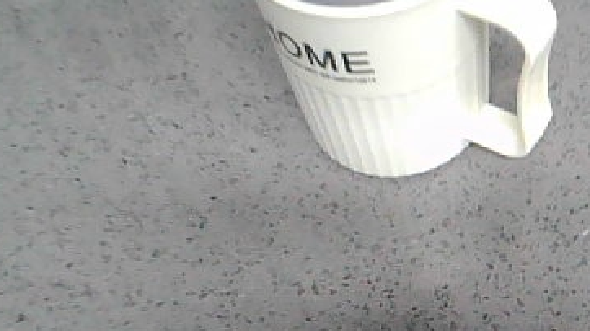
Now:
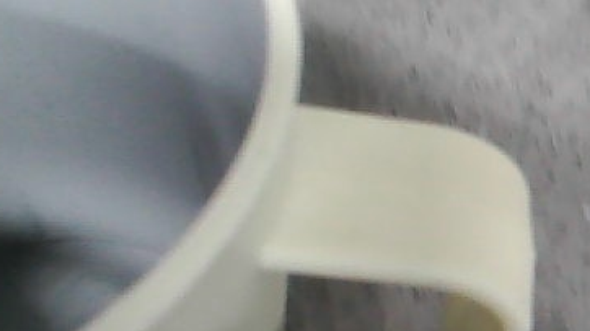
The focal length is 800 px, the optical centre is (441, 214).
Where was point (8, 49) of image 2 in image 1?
out of view
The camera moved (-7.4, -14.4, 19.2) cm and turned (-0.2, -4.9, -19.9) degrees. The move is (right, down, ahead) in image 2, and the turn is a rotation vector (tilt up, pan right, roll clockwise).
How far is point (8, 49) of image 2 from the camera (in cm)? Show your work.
Same point in image 1: out of view, so can't triangulate
Depth ≈ 12.5 cm
